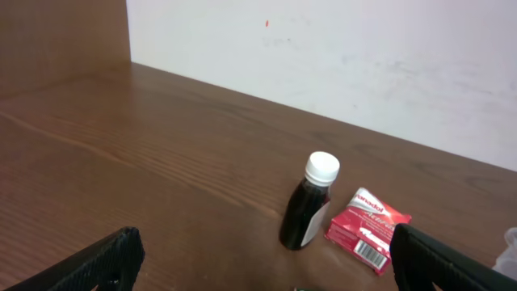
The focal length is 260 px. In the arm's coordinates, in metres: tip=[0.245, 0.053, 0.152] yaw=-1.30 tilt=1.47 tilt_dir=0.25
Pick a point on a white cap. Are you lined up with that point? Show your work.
White cap: at (321, 169)
Where the gripper would land, going straight down: below the picture
Gap right in the picture ≈ 0.069 m
Gap up in the picture ≈ 0.129 m
Picture right, in the arm's axes = (cos(yaw), sin(yaw)) = (cos(-1.30), sin(-1.30)) = (0.267, -0.964)
Picture up, in the arm's axes = (-sin(yaw), cos(yaw)) = (0.964, 0.267)
Move = gap right × picture right + gap up × picture up = 0.069 × (0.267, -0.964) + 0.129 × (0.964, 0.267) = (0.143, -0.032) m
New position = tip + move = (0.245, 0.053) + (0.143, -0.032) = (0.388, 0.021) m
Distance to move = √(0.143² + (-0.032)²) = 0.147 m
Lined up (within 0.02 m)? 0.147 ≥ 0.02, so no
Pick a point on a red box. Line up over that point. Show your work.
Red box: at (361, 229)
Where the gripper would land, going straight down: below the picture
Gap right in the picture ≈ 0.140 m
Gap up in the picture ≈ 0.133 m
Picture right, in the arm's axes = (cos(yaw), sin(yaw)) = (cos(-1.30), sin(-1.30)) = (0.267, -0.964)
Picture up, in the arm's axes = (-sin(yaw), cos(yaw)) = (0.964, 0.267)
Move = gap right × picture right + gap up × picture up = 0.140 × (0.267, -0.964) + 0.133 × (0.964, 0.267) = (0.166, -0.099) m
New position = tip + move = (0.245, 0.053) + (0.166, -0.099) = (0.411, -0.046) m
Distance to move = √(0.166² + (-0.099)²) = 0.193 m
Lined up before moving (within 0.02 m)? 0.193 ≥ 0.02, so no
